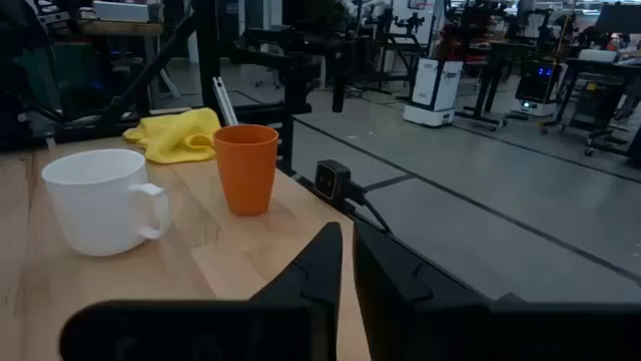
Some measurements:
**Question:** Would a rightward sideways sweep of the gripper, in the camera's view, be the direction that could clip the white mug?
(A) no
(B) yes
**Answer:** (A) no

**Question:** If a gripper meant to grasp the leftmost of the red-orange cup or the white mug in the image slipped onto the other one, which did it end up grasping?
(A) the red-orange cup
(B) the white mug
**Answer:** (A) the red-orange cup

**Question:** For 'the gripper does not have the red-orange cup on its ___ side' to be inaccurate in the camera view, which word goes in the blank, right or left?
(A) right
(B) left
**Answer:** (B) left

